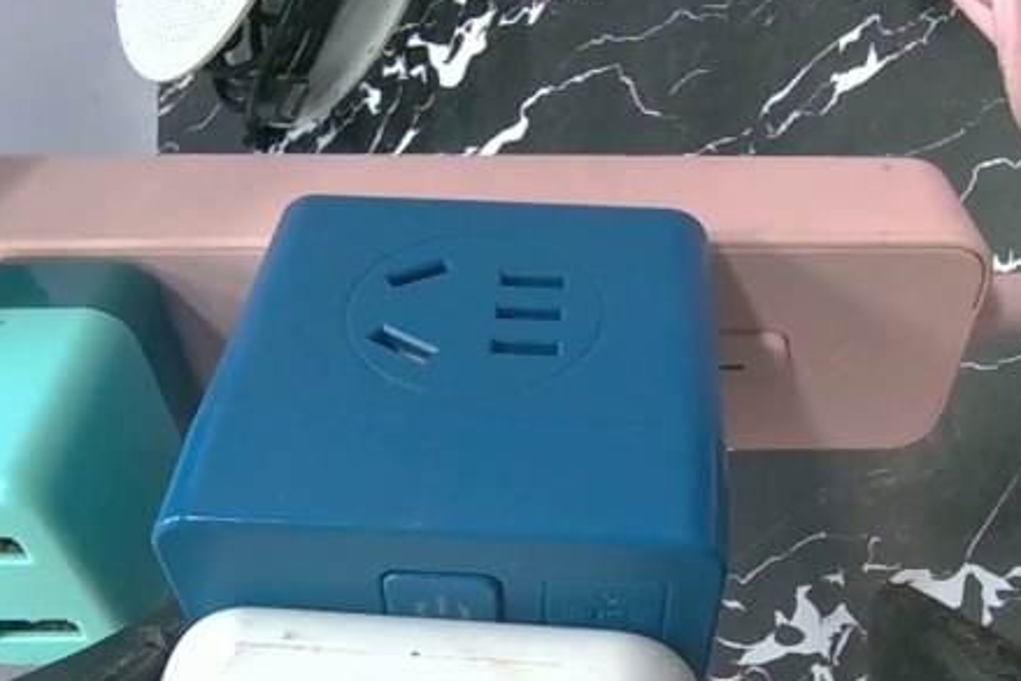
the teal plug located at (8,486) to the blue cube plug located at (452,463) straight line - 5.7 cm
object width the blue cube plug located at (452,463) - 5.6 cm
